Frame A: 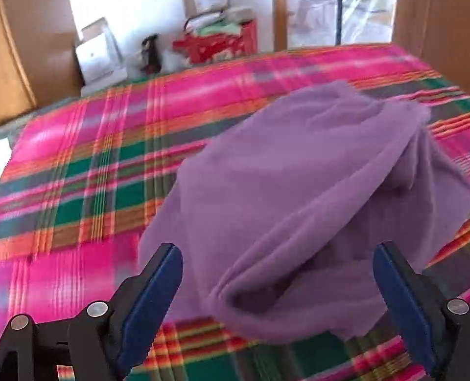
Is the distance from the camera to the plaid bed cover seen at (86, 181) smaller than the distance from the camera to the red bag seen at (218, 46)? Yes.
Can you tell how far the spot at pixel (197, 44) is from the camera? 1.169 m.
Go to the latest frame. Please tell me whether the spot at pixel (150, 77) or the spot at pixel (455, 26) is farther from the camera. The spot at pixel (455, 26).
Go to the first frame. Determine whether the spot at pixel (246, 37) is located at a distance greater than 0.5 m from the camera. Yes.
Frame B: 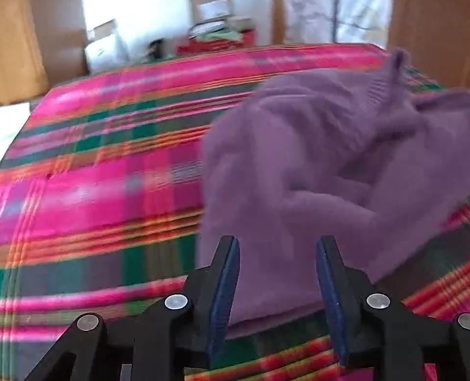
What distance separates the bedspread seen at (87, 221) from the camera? 0.272 m.
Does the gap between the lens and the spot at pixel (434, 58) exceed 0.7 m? Yes.
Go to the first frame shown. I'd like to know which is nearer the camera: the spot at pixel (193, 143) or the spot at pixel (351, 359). The spot at pixel (351, 359).
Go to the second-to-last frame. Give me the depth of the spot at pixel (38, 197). 0.316 m.
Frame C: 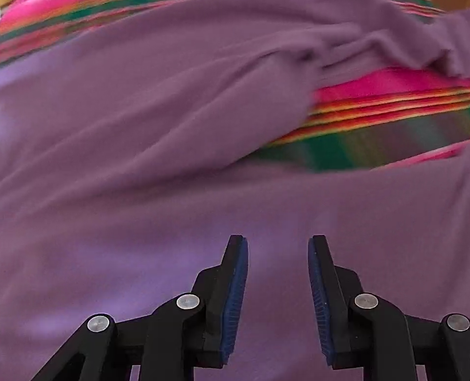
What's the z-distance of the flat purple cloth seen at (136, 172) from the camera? 0.172 m.
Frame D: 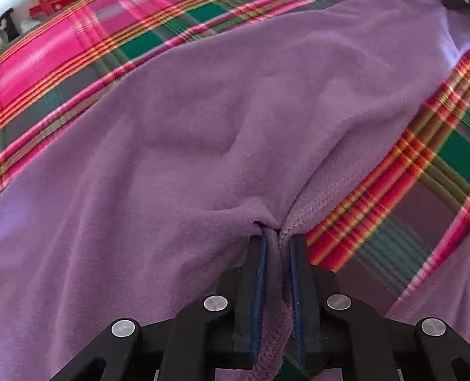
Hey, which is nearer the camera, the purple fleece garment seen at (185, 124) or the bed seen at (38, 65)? The purple fleece garment.
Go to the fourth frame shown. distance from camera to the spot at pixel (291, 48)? 0.211 m.
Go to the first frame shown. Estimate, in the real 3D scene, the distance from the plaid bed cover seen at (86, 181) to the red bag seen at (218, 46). 0.984 m.
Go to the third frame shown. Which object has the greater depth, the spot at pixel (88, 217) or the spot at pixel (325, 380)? The spot at pixel (88, 217).
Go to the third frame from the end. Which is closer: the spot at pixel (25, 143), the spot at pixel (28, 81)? The spot at pixel (25, 143).
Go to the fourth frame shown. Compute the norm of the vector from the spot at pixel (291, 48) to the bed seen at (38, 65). 0.273 m.
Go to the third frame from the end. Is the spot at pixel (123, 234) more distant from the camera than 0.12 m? Yes.
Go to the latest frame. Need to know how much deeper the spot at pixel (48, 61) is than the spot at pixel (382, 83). 0.074 m.
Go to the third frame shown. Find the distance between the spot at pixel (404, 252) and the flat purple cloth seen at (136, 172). 0.168 m.
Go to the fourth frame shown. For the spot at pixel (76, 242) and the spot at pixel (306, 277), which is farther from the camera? The spot at pixel (76, 242).
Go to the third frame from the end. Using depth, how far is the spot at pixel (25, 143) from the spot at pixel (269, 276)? 0.483 m.
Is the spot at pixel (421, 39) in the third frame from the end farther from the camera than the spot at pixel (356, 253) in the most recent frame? Yes.
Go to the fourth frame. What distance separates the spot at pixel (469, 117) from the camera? 0.192 m.
